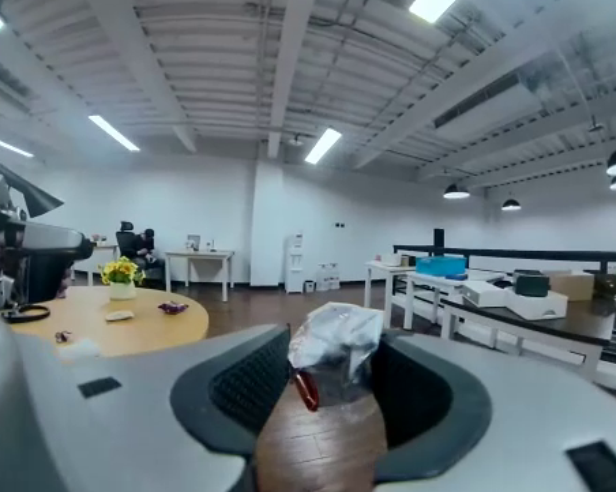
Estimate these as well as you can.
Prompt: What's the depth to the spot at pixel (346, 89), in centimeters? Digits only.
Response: 210.5

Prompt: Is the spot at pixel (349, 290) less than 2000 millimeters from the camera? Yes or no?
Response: No

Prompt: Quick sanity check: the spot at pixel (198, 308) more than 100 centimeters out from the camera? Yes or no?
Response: No

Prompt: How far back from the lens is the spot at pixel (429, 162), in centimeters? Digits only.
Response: 413.6

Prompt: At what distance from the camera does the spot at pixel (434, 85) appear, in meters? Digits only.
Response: 1.745

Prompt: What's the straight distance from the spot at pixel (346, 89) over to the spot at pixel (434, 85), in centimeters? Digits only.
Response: 108.2

